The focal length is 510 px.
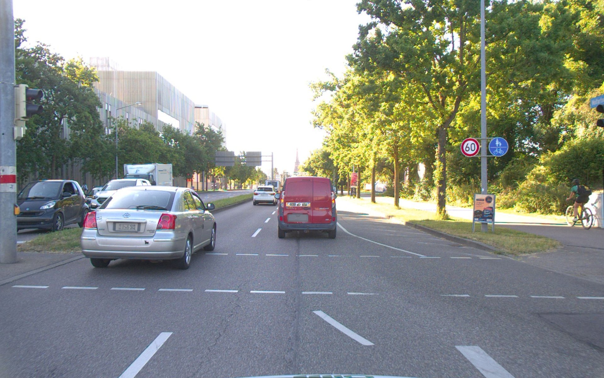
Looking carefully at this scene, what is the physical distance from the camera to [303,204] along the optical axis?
46.8 feet

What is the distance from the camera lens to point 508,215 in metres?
23.8

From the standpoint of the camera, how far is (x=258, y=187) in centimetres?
3805

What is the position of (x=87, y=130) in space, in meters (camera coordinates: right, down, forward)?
(-18.52, -4.43, 42.80)

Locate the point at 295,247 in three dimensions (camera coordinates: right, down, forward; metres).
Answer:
(-0.29, 1.51, 13.14)

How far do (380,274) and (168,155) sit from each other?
63.7m

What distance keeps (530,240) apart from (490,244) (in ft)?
4.76

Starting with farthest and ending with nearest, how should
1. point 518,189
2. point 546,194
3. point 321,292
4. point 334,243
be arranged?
point 518,189 > point 546,194 > point 334,243 > point 321,292

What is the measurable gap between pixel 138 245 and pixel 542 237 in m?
11.8

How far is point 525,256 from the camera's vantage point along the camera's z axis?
1179 centimetres

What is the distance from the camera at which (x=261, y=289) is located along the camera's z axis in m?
7.79

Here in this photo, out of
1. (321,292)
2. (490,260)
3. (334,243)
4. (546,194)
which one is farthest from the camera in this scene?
(546,194)

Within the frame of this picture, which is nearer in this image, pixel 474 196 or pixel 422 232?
pixel 422 232

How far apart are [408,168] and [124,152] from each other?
30257 mm

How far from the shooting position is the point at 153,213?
26.9 feet

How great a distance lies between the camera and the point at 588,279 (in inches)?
365

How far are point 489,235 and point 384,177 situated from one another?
57.8 m

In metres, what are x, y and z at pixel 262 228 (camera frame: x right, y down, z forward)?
(-1.62, 1.48, 18.53)

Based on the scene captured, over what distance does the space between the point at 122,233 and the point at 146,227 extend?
38 centimetres

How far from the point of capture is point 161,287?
7.85 meters

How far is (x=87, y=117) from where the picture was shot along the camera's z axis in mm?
38392

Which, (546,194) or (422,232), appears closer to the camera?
(422,232)

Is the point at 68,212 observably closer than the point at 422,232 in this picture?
Yes
